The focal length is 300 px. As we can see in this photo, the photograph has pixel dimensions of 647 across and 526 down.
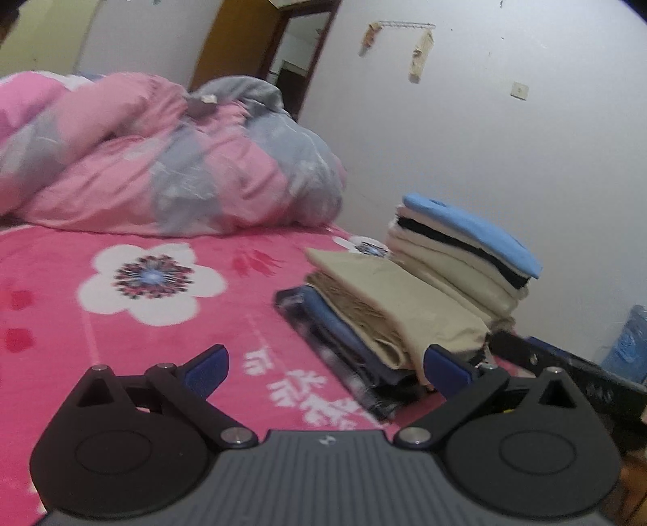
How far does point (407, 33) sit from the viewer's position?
138.0cm

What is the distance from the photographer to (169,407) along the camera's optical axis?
2.89 inches

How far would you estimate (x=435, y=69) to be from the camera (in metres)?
1.33

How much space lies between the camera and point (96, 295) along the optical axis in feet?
1.11

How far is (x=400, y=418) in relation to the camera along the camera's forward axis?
314 millimetres

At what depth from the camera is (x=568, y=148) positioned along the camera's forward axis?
96.4cm

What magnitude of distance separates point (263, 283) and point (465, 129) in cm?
137.7

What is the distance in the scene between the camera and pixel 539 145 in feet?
3.48

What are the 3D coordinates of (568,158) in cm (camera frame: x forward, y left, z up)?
(97.3, -112.8, 54.6)

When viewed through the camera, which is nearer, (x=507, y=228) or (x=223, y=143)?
(x=223, y=143)

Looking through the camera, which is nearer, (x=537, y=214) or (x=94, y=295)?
(x=94, y=295)

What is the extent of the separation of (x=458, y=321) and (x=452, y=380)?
0.26 metres

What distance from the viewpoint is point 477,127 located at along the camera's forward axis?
1.26 m

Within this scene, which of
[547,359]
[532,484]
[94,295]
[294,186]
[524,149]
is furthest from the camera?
[524,149]

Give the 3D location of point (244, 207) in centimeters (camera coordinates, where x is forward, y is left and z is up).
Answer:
(64.8, 18.4, 15.4)

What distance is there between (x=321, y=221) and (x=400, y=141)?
1.03 meters

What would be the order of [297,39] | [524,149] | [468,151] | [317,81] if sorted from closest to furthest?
1. [524,149]
2. [468,151]
3. [317,81]
4. [297,39]

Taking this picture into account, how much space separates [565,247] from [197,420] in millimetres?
1512

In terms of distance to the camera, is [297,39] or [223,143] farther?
[297,39]

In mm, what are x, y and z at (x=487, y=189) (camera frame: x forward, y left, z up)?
(1281, -794, 424)

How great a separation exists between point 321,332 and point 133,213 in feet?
1.43

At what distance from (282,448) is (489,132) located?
5.310 ft

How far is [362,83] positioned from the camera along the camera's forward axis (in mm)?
1672
